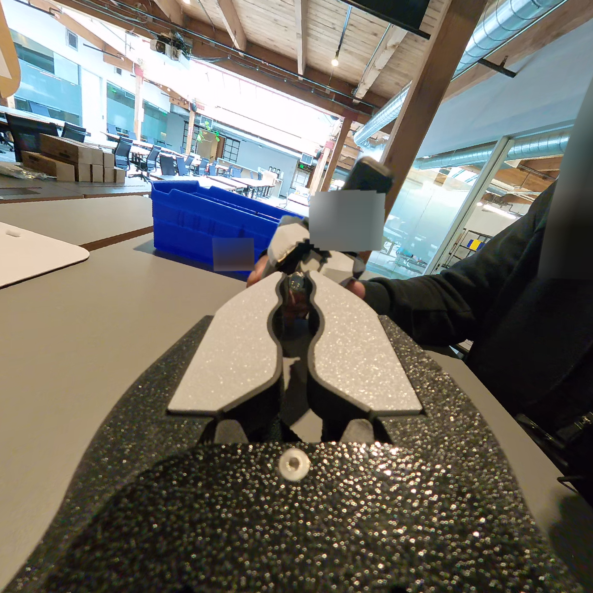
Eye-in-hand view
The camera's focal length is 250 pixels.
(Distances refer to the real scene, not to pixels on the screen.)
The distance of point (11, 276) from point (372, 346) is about 34.1 cm.
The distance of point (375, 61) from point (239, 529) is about 515.4 cm.
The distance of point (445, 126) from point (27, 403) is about 509.6 cm.
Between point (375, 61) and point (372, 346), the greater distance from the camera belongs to point (375, 61).
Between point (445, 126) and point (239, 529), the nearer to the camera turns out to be point (239, 529).
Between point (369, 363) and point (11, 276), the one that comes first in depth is point (369, 363).
